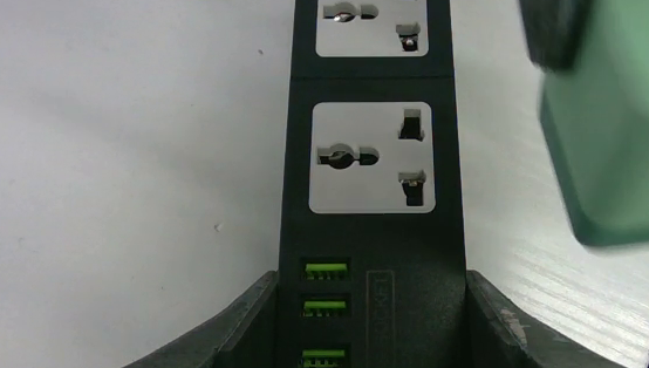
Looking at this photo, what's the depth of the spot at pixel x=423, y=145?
138 mm from the camera.

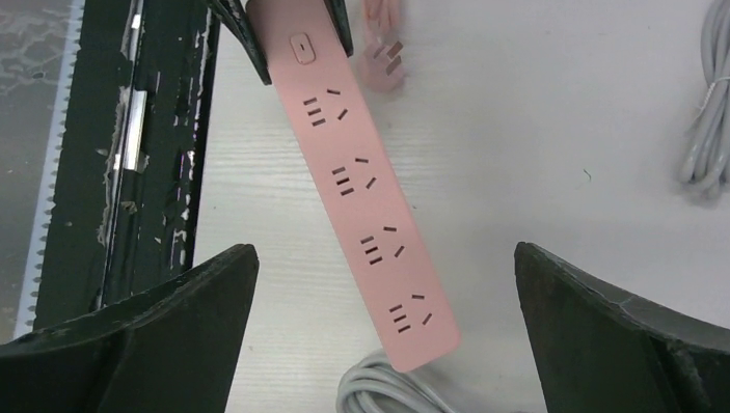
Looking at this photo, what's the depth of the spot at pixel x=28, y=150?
385 mm from the camera.

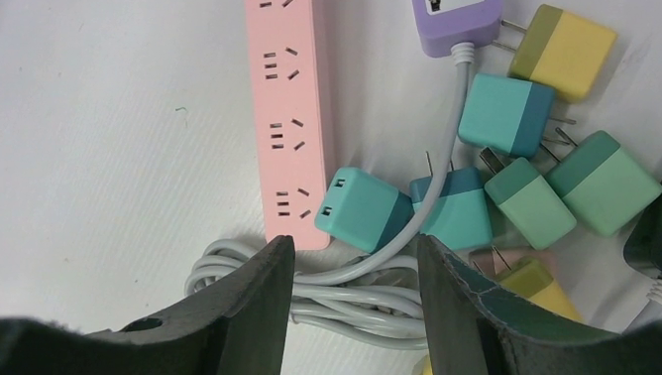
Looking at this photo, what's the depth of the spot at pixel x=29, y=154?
379 mm from the camera.

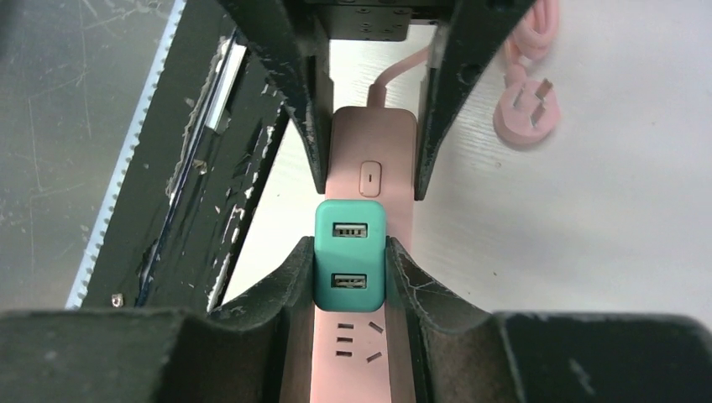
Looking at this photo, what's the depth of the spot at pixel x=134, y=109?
300 mm from the camera.

